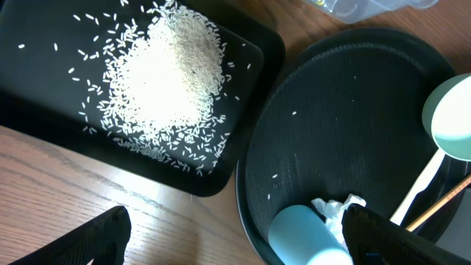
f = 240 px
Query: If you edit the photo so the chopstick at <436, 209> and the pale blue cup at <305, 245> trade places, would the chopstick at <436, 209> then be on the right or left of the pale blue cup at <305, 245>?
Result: Left
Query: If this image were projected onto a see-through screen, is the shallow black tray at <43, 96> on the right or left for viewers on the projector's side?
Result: Left
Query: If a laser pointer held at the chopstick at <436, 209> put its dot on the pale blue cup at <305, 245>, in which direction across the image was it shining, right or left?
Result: Left
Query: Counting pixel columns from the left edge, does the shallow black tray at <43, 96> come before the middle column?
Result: Yes
